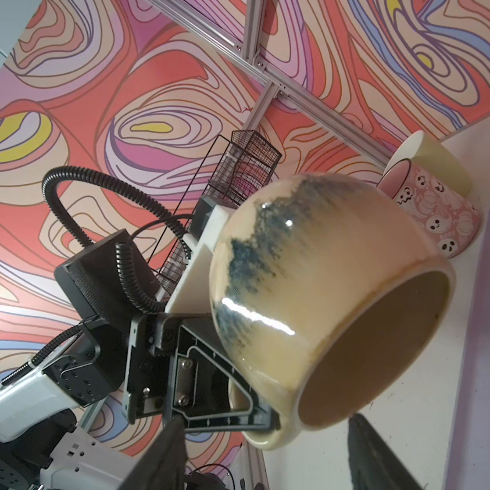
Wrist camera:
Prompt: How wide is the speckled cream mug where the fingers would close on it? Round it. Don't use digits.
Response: nine centimetres

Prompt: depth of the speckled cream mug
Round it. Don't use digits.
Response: nine centimetres

